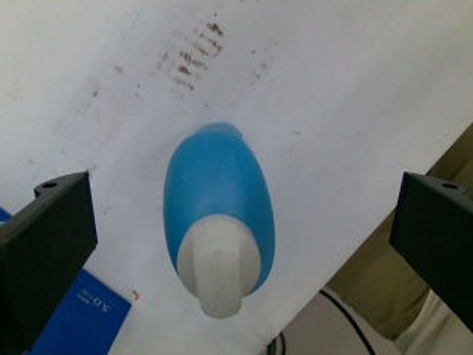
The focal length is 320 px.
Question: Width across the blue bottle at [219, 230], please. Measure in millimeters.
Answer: about 49mm

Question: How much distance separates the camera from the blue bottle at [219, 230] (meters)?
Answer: about 0.122m

